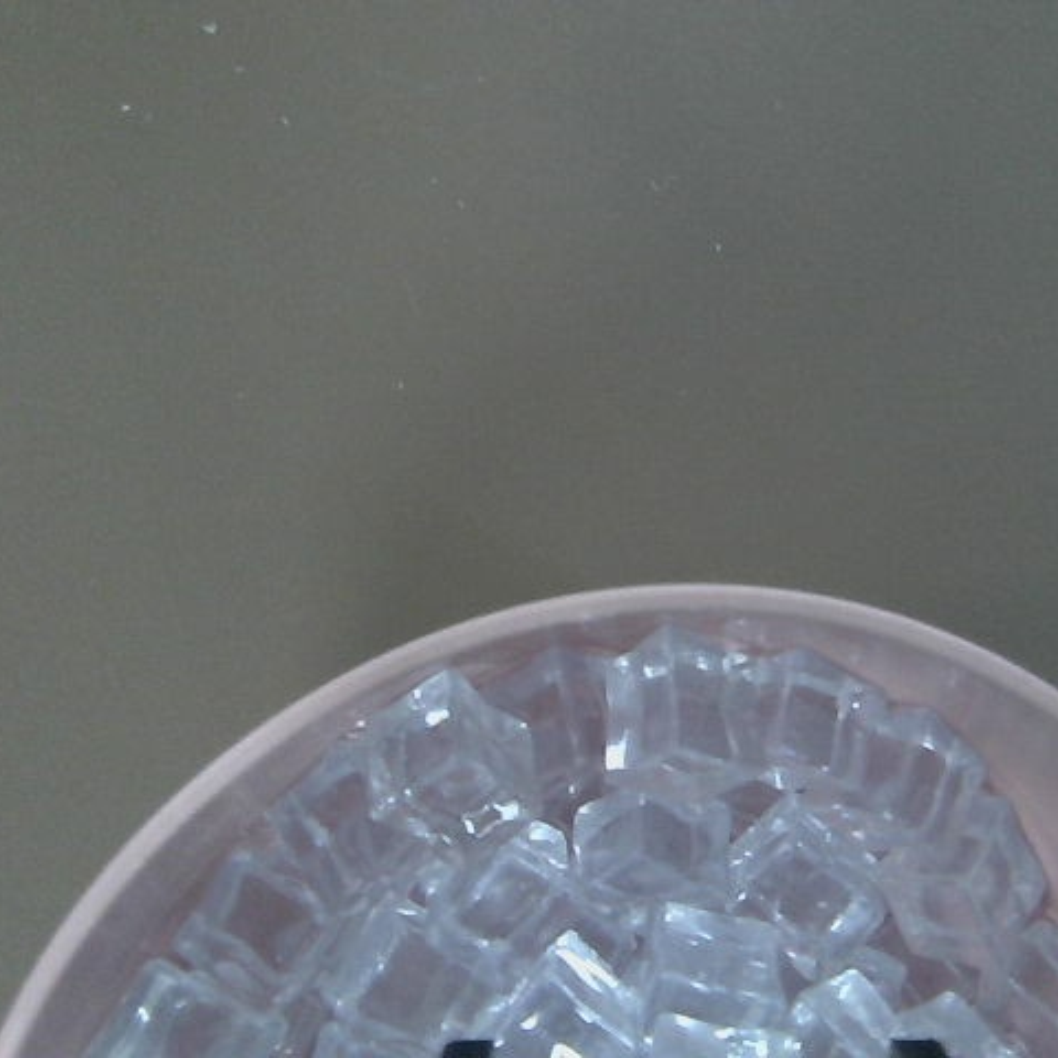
**Question:** Give an estimate of the overall length of the ice at (646, 847).
**Answer:** 27 mm

**Question:** With the gripper opened to 30 mm, will the ice at (646, 847) fit between the fingers?
**Answer:** yes

**Question:** Give me the range from the camera to the ice at (646, 847).
**Answer:** 180 mm

